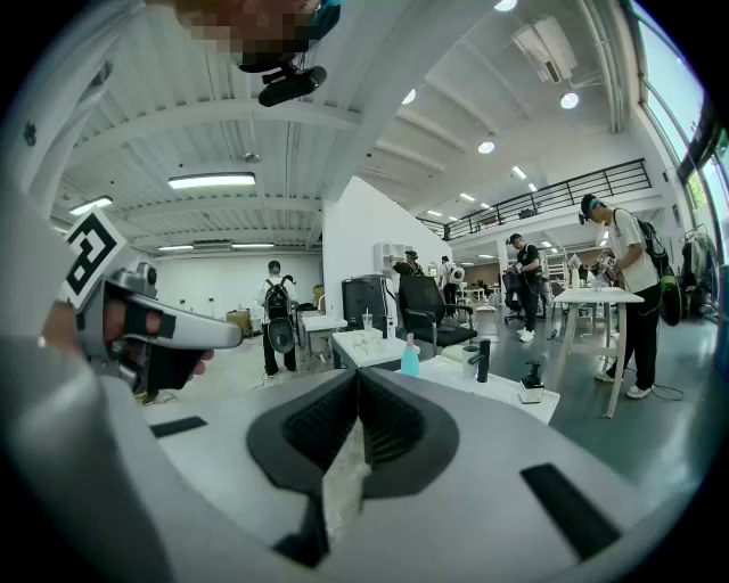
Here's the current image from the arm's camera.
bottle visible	true
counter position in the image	(500, 388)
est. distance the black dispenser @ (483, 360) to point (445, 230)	737 centimeters
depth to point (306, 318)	224 centimeters
